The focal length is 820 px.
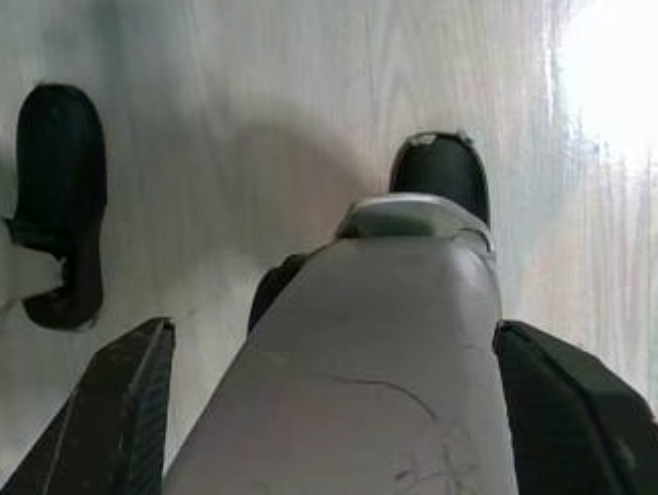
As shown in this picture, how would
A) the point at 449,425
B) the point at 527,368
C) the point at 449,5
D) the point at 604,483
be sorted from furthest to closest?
1. the point at 449,5
2. the point at 449,425
3. the point at 527,368
4. the point at 604,483

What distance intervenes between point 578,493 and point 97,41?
0.577m

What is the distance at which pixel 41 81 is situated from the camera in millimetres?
610

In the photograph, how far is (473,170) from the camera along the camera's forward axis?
587 mm

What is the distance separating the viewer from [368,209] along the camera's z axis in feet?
0.988

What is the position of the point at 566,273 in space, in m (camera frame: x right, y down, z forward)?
(0.170, 0.019, 0.607)

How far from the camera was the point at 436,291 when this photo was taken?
0.688 feet

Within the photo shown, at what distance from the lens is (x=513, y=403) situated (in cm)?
10.7

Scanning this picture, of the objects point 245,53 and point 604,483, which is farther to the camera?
point 245,53

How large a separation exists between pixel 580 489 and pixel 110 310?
0.604m

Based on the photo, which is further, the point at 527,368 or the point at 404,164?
the point at 404,164

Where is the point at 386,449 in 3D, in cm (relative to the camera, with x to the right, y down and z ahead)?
(0.9, 3.3, 13.3)

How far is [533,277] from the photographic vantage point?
2.001 ft

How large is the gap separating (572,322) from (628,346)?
44mm

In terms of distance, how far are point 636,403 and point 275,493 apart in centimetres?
6.0

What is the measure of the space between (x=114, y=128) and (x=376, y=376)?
0.505m

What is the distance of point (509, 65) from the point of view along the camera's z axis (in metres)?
0.576

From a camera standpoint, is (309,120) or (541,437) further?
(309,120)

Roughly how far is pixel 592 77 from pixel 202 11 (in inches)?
10.95

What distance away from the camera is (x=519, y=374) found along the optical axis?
0.105 m

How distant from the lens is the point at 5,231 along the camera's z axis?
470 mm

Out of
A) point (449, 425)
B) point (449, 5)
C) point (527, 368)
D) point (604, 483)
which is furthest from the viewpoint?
point (449, 5)

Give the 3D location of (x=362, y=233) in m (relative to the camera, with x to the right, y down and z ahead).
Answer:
(0.011, -0.005, 0.298)
